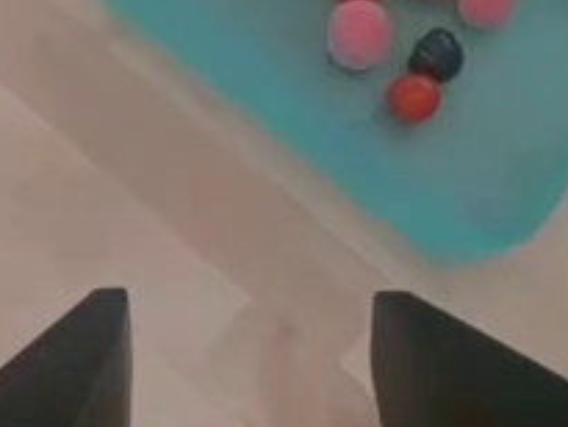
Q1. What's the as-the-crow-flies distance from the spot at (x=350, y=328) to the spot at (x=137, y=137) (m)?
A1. About 0.137m apart.

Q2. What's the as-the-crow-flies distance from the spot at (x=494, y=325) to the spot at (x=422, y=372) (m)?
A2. About 0.345m apart.

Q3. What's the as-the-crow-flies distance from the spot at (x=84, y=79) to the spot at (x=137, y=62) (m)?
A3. About 0.028m apart.

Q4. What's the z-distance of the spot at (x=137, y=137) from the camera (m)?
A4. The spot at (x=137, y=137) sits about 0.436m away.

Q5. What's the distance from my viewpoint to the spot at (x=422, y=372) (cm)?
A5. Looks like 9.1cm.

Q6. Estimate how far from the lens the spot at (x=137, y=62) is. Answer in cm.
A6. The spot at (x=137, y=62) sits about 44.8cm away.

